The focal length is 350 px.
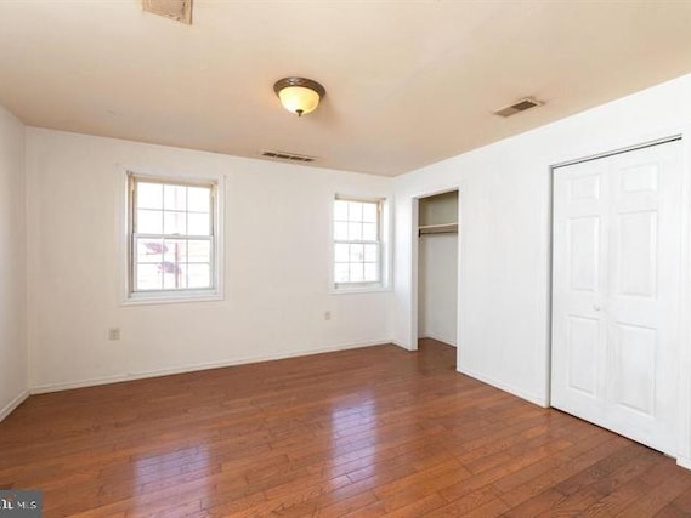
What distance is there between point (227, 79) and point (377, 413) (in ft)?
8.96

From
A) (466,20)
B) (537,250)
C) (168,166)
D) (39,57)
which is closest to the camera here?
(466,20)

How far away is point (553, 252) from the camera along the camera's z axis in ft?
9.90

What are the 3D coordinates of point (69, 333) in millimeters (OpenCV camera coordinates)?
(-2655, 715, 3363)

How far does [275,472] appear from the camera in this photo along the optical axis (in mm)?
2094

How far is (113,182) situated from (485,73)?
3.49 meters

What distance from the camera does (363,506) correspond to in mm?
1808

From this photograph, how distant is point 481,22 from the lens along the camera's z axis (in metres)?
1.70

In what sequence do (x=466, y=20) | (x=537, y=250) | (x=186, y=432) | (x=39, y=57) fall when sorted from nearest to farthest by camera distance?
(x=466, y=20), (x=39, y=57), (x=186, y=432), (x=537, y=250)

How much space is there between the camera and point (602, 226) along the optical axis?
2.64 m

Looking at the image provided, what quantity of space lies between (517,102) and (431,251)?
305 cm

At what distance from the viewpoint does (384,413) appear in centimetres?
289

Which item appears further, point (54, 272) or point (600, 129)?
point (54, 272)

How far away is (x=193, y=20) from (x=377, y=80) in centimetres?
111

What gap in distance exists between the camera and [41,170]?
3.23 metres

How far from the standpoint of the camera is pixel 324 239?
4633 mm

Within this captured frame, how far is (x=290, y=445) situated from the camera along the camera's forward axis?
239cm

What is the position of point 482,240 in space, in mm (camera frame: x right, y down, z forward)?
(1437, -189, 3642)

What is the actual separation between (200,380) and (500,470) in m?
2.87

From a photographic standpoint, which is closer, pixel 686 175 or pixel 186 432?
pixel 686 175

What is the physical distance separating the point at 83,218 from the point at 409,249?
3.70 m

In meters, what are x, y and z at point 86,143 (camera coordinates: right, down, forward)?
(-2.51, -1.12, 3.38)
